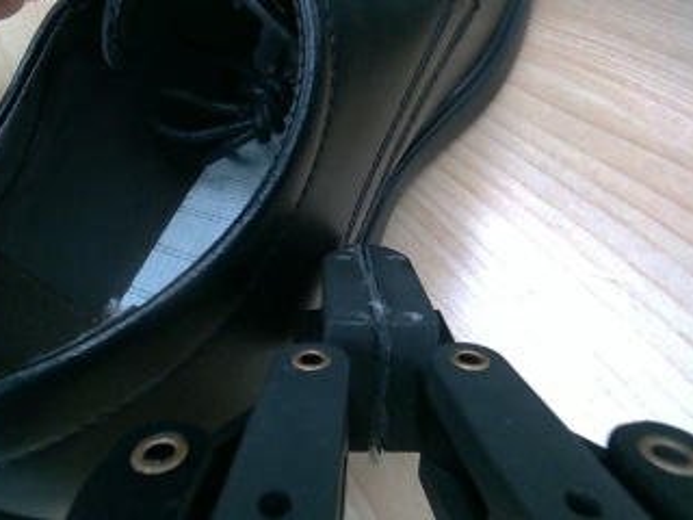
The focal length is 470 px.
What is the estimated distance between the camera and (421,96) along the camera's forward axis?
0.135 m

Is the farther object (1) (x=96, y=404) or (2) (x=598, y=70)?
(2) (x=598, y=70)

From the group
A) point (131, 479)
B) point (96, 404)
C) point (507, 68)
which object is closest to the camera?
point (131, 479)

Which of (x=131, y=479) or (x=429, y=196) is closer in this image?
(x=131, y=479)

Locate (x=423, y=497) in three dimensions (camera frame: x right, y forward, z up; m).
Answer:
(0.020, 0.123, -0.062)

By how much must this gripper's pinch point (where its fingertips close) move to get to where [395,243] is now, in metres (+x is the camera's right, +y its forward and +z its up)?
(0.013, 0.046, 0.012)

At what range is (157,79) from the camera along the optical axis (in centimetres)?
17.9

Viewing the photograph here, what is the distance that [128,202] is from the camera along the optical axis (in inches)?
7.18

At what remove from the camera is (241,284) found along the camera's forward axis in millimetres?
85

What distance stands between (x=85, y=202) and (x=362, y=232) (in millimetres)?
110

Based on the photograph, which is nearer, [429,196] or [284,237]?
[284,237]

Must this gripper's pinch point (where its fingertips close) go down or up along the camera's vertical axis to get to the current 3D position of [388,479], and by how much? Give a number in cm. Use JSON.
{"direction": "down", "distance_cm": 5.3}

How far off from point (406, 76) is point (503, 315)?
0.237 ft

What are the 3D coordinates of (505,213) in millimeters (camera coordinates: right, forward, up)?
(51, 153, 15)

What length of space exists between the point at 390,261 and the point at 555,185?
7.8cm

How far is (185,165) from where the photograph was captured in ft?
0.635

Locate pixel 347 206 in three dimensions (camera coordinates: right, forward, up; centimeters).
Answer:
(0.0, 11.6, 1.3)

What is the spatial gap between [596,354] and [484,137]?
0.265 feet

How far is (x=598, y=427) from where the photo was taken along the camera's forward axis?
0.121 m

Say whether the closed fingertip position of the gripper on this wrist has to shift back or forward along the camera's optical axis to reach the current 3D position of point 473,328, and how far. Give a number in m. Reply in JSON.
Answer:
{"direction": "forward", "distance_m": 0.027}

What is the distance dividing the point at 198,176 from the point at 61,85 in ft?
0.192

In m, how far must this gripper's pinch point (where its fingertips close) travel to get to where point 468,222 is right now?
0.058

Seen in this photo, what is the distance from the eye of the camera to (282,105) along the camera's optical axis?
182 millimetres

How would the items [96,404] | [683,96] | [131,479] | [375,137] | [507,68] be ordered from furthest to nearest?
[507,68] > [683,96] > [375,137] > [96,404] > [131,479]

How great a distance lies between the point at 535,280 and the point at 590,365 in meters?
0.027

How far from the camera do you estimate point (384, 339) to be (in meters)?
0.079

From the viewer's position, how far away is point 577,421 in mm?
122
